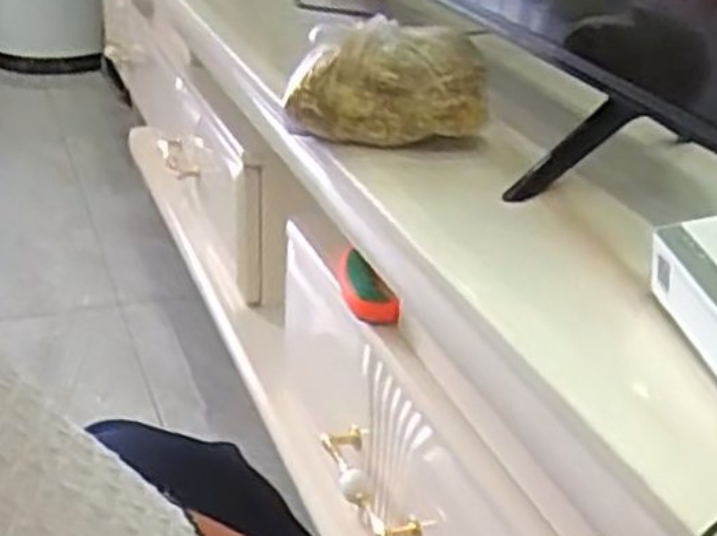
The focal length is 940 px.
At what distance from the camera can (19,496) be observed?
20.6 cm

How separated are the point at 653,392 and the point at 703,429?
36 millimetres

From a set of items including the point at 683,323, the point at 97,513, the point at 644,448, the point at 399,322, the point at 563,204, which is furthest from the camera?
the point at 399,322

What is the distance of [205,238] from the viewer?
141.7 cm

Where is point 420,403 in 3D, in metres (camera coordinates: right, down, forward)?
(0.047, 0.103, 0.700)

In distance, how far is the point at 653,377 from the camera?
46.9cm

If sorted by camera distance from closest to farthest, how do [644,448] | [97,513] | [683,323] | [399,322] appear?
[97,513] < [644,448] < [683,323] < [399,322]

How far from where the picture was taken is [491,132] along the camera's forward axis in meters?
0.749

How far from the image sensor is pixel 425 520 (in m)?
0.736

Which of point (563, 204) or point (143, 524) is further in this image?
point (563, 204)

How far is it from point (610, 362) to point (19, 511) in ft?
1.136

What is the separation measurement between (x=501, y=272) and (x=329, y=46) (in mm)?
255

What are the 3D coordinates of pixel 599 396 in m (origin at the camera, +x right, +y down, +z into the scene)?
(0.119, 0.064, 0.458)

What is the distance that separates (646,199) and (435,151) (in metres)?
0.160

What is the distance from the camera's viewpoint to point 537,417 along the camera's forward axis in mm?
479

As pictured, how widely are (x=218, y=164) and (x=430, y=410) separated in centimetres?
74.9

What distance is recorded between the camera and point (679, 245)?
19.71 inches

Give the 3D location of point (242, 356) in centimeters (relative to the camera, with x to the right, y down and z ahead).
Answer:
(-15.8, 12.3, 127.2)

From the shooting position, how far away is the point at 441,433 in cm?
66.7

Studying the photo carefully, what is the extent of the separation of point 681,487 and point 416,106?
1.283ft

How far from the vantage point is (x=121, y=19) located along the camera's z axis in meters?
1.855

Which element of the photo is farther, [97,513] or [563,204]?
[563,204]
